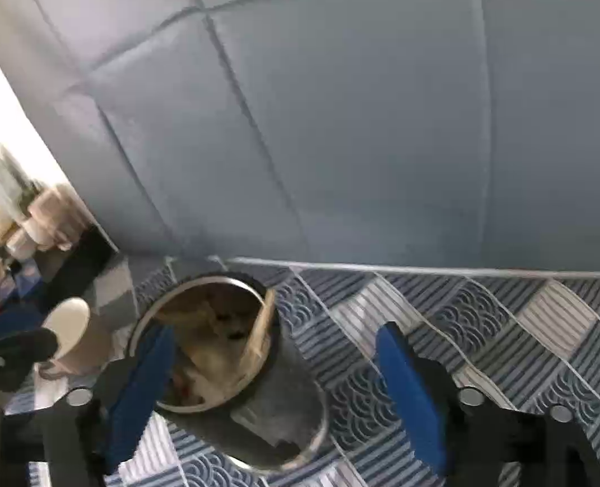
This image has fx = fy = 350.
The depth at point (330, 33) is 0.220 m.
Point (477, 12) lies at roughly 0.173 m from the camera.
From the lens, point (171, 463) is about 0.284 m away.
Taking point (15, 318) as the reference, point (447, 357) is farther away by 0.109 m.
The distance from the camera to point (451, 13) is 0.180 m.
